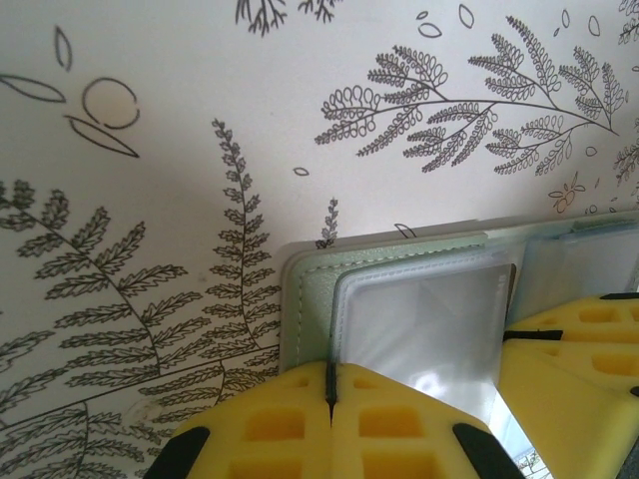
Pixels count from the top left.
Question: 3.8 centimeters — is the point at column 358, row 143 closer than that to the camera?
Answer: no

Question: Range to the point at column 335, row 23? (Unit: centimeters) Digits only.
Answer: 6.9

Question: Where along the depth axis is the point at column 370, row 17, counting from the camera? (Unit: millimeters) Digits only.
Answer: 72

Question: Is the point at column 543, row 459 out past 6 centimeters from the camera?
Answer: yes

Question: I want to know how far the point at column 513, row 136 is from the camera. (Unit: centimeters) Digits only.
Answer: 10.2

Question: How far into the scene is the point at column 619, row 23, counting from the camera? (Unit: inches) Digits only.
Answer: 4.2

